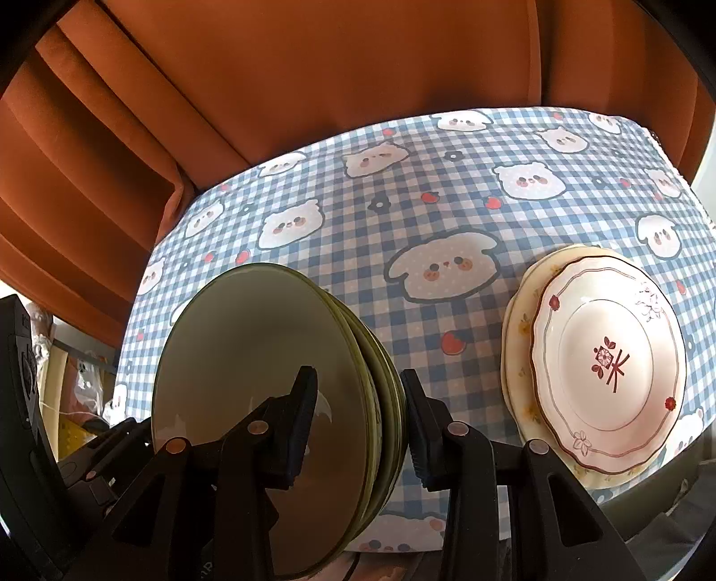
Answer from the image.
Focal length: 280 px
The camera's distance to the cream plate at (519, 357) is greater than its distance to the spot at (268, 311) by 49 mm.
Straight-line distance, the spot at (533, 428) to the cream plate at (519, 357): 53 mm.
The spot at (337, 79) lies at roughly 337 mm from the camera.
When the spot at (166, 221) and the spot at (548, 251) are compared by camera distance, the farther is the spot at (166, 221).
